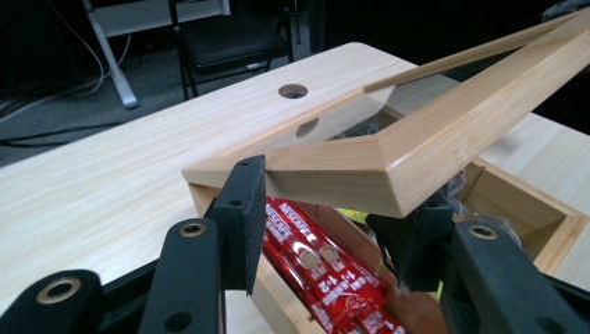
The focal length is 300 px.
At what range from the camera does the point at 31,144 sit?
137.3 centimetres

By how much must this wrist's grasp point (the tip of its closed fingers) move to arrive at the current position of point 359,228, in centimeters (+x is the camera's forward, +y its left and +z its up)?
(11.1, -3.9, -3.8)

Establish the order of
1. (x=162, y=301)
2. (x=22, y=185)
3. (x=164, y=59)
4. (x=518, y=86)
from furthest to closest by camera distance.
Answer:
(x=164, y=59) > (x=22, y=185) > (x=518, y=86) > (x=162, y=301)

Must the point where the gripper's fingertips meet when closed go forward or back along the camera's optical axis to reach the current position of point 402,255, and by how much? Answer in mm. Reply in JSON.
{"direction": "back", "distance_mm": 31}

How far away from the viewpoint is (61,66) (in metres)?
1.46

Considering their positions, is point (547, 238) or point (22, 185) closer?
point (547, 238)

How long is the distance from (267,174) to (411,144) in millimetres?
67

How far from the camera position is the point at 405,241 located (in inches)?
3.23

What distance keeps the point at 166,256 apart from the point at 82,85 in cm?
213.1

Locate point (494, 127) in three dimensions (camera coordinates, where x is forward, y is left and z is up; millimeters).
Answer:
(96, -64, 13)

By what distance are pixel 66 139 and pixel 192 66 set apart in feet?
2.58

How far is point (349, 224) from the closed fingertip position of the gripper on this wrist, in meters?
0.12

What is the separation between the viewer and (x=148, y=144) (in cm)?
41.0

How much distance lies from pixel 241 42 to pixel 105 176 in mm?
963

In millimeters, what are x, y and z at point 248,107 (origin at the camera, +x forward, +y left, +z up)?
(475, 73, 93)

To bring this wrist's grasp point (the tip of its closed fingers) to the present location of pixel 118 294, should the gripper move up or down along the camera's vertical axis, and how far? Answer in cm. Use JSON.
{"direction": "down", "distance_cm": 1.9}

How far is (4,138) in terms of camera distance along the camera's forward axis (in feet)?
4.59

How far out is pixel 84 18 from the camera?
64.06 inches

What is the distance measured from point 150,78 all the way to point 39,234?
1757 mm

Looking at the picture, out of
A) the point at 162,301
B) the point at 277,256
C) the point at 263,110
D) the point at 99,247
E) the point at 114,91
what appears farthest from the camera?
the point at 114,91

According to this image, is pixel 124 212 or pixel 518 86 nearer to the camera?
pixel 518 86

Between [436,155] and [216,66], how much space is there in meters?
1.16

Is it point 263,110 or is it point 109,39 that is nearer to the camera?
point 263,110

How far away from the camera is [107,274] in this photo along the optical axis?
275 millimetres

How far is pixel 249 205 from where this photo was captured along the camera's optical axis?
0.08m

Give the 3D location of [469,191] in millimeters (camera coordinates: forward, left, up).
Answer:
(291, -169, -23)

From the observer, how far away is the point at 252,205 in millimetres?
79
